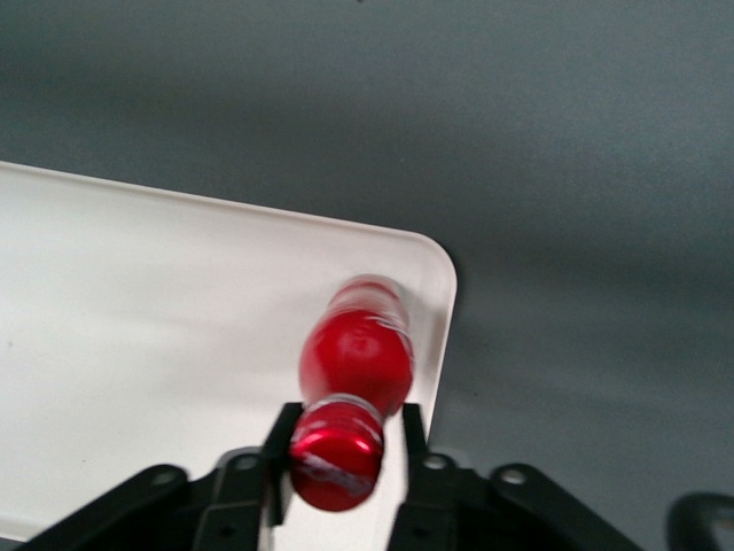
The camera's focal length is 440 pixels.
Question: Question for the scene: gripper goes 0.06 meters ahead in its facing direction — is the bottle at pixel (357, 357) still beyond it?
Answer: no

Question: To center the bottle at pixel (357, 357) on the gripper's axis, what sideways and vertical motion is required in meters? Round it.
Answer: right 0.00 meters, then up 0.02 meters

